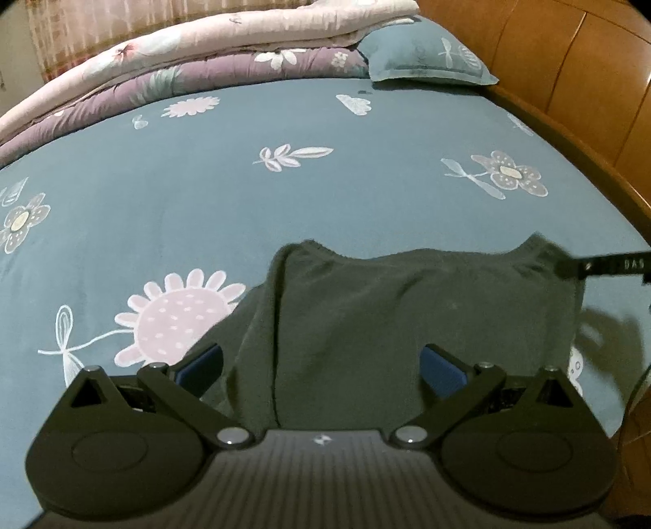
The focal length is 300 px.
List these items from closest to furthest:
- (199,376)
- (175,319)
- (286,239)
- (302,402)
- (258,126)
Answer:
(199,376)
(302,402)
(175,319)
(286,239)
(258,126)

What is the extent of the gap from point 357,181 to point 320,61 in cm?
56.3

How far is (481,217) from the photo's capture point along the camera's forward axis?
0.368m

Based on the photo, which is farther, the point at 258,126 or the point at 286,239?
the point at 258,126

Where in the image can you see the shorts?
[391, 326]

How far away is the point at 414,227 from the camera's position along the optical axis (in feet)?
1.139

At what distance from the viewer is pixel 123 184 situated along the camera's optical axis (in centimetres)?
39.7

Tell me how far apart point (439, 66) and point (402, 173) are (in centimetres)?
54.2

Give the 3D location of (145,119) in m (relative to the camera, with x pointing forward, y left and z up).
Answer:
(0.571, 0.427, 0.377)

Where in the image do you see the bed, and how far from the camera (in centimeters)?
(326, 204), 36.7 centimeters

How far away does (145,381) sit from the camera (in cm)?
7.8

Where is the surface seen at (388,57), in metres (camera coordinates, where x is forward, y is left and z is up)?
(0.647, -0.179, 0.585)

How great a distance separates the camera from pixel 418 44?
2.078ft

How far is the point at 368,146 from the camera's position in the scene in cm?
46.5

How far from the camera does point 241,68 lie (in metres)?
0.662

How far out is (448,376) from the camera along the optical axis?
108 mm

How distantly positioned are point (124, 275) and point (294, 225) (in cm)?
20.5

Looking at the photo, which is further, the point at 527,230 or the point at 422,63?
the point at 422,63

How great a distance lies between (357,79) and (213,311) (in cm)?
77.6
